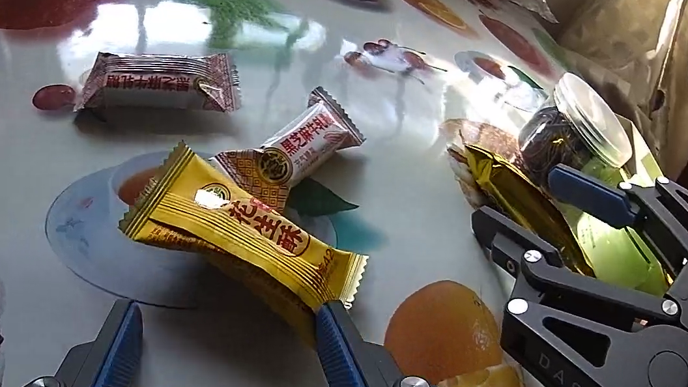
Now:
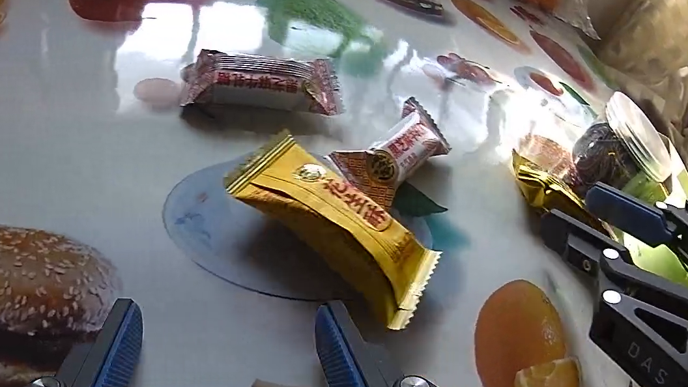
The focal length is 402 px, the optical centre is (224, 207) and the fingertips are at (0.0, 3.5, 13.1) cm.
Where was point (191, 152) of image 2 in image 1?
[79, 157]
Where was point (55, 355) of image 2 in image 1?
out of view
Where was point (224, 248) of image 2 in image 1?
[100, 256]
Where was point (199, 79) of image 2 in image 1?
[91, 83]
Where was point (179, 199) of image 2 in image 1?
[63, 206]
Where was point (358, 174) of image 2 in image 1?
[248, 175]
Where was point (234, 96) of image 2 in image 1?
[126, 98]
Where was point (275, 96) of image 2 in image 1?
[166, 96]
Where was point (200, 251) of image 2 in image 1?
[76, 259]
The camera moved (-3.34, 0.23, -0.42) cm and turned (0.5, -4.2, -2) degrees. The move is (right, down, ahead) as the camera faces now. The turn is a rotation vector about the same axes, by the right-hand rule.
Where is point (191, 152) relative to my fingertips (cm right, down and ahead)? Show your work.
In image 1: (79, 157)
Lens distortion: too large to triangulate
Depth ≈ 16.4 cm
Right of the camera = (x - centre x) · depth / focal length = (191 - 224) · 16.4 / 402 = -1.3 cm
Down from the camera = (y - centre y) · depth / focal length = (152 - 207) · 16.4 / 402 = -2.2 cm
Offset = (right, down, depth) - fingertips = (-1.3, -2.2, 16.4) - (0.0, 3.5, 13.1) = (-1.3, -5.7, 3.3) cm
Between the fingers? no
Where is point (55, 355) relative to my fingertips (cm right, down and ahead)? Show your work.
In image 1: out of view, so can't triangulate
Depth ≈ 11.5 cm
Right of the camera ≈ -5.4 cm
Down from the camera ≈ 4.7 cm
Offset = (right, down, depth) - fingertips = (-5.4, 4.7, 11.5) - (0.0, 3.5, 13.1) = (-5.4, 1.2, -1.6) cm
Between the fingers? no
